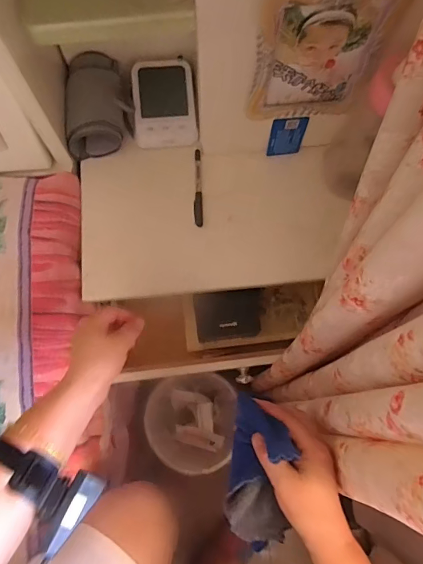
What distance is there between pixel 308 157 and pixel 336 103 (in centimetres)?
10.5

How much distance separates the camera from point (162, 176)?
0.664m

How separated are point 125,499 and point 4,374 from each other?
0.238 metres

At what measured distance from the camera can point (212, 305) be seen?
683 mm

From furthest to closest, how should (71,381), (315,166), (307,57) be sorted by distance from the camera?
(315,166) → (307,57) → (71,381)

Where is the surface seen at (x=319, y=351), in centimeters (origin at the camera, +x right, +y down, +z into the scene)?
(11.3, 7.3, 42.9)

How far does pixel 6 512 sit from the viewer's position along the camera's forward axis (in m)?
0.306

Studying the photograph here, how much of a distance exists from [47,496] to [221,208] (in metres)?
0.485

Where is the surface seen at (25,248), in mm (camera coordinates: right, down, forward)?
(-269, -49, 575)

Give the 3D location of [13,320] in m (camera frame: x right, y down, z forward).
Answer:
(-0.281, 0.054, 0.563)

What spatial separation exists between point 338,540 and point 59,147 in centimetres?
60.0

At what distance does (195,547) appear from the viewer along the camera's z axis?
87.7 cm

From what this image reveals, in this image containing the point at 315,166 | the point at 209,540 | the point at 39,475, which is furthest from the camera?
the point at 209,540

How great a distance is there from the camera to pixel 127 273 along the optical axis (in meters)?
0.662

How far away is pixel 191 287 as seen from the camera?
0.682 meters

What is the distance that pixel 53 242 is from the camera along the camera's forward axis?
59.4 centimetres

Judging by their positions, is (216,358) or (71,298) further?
(216,358)

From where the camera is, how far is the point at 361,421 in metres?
0.308

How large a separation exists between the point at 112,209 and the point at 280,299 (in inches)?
12.64

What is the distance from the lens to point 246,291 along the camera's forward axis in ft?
2.232

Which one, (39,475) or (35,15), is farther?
(35,15)

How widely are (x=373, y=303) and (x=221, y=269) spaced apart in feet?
1.311

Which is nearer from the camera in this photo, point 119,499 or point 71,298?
point 119,499
